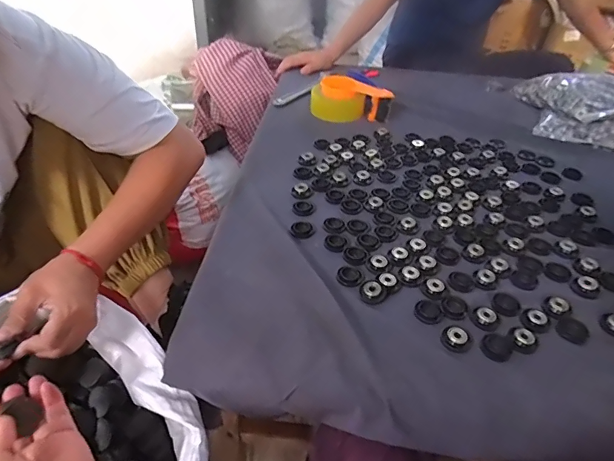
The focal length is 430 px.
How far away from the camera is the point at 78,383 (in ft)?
1.635

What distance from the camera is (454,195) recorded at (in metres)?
0.710

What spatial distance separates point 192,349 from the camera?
0.463 metres

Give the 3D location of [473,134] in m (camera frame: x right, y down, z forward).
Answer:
(0.350, -0.202, 0.901)

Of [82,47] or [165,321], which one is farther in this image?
[165,321]

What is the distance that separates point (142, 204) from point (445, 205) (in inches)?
17.34

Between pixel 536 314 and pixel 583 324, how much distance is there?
57mm

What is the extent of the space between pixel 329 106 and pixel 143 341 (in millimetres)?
620

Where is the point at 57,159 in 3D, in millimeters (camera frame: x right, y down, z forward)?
(-323, -91, 550)

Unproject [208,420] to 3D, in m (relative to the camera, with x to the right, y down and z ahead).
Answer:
(-0.124, 0.239, 0.538)

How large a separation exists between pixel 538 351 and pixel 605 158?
0.550 metres

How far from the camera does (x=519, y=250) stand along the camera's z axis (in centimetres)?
60.5

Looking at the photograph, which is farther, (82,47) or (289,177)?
(289,177)

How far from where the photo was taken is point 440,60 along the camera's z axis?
1605mm

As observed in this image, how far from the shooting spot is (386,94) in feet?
2.819

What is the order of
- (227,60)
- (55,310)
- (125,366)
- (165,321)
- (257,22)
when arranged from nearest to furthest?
(55,310) < (125,366) < (165,321) < (227,60) < (257,22)

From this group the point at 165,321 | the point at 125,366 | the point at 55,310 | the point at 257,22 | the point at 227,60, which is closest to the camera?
the point at 55,310

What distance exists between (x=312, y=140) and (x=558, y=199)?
0.440 m

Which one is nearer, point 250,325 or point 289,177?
point 250,325

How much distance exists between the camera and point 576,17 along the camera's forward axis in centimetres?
140.5

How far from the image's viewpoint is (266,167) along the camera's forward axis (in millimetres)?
716

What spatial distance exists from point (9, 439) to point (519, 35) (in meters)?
2.827

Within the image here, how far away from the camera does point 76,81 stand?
494 mm
